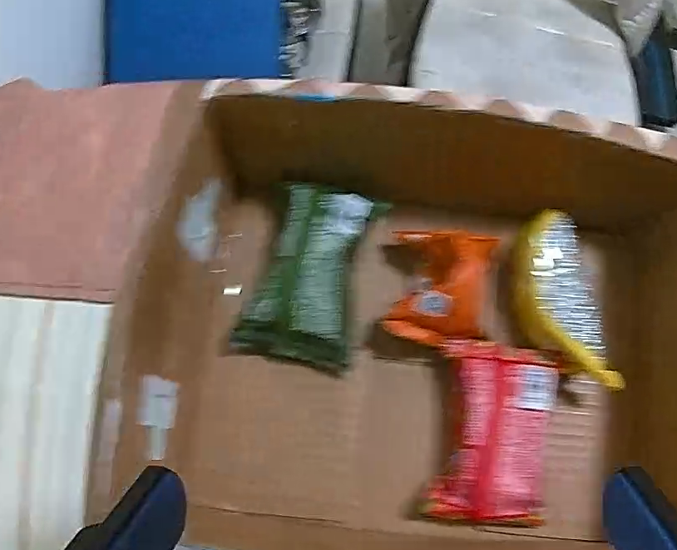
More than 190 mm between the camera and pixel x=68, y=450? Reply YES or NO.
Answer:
YES
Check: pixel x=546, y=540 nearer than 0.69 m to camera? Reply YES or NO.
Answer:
YES
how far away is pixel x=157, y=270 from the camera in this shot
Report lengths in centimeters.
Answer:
28.1
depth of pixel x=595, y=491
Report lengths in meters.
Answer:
0.302
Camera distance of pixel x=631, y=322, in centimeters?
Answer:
34.1
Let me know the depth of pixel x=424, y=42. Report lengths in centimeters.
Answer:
83.0
